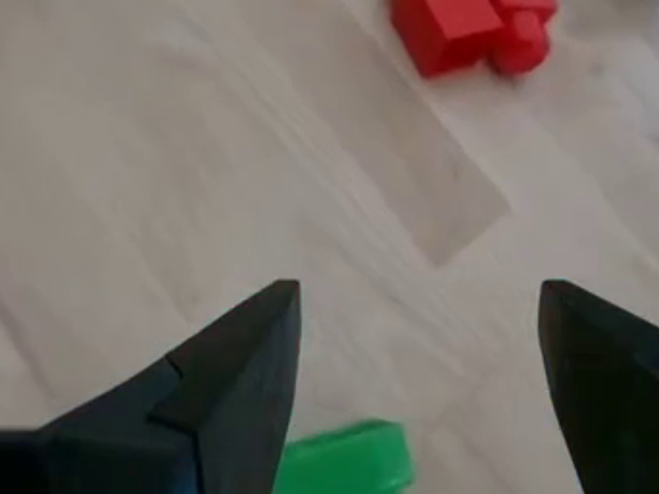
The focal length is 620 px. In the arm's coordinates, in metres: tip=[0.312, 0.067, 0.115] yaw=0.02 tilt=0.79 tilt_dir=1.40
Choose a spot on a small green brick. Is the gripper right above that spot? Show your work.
Small green brick: pixel (339, 477)
Where the gripper would land: (325, 389)
Gap right in the image: about 0.000 m
Gap up in the image: about -0.029 m
Image right, in the arm's axes = (cos(yaw), sin(yaw)) = (cos(0.02), sin(0.02)) = (1.000, 0.020)
Image up, in the arm's axes = (-sin(yaw), cos(yaw)) = (-0.020, 1.000)
Move = gap right * image right + gap up * image up = 0.000 * (1.000, 0.020) + (-0.029) * (-0.020, 1.000) = (0.001, -0.029) m
New position = tip + move = (0.312, 0.067) + (0.001, -0.029) = (0.313, 0.038) m
Distance to move = sqrt(0.001^2 + (-0.029)^2) = 0.029 m
Lined up (within 0.02 m)? 0.029 >= 0.02, so no
